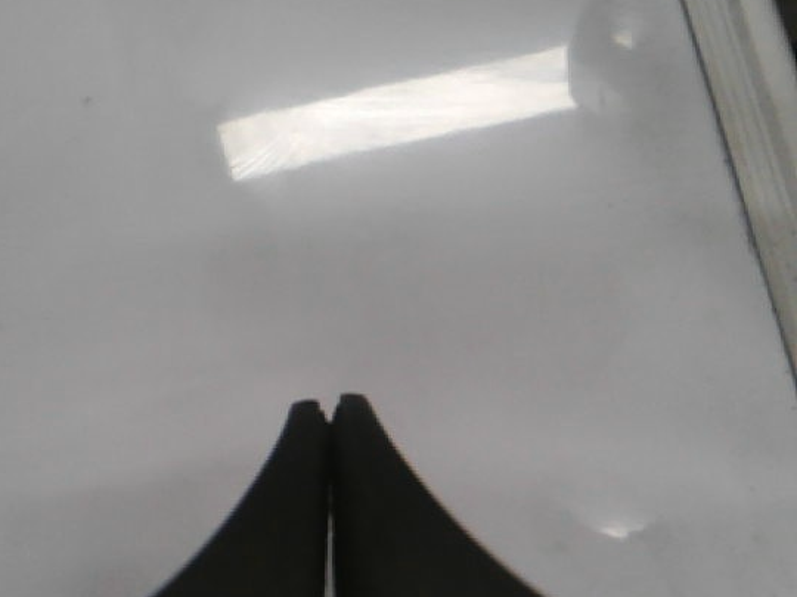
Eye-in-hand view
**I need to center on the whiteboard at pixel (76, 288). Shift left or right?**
left

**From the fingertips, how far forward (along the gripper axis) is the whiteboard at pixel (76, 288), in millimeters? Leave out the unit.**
84

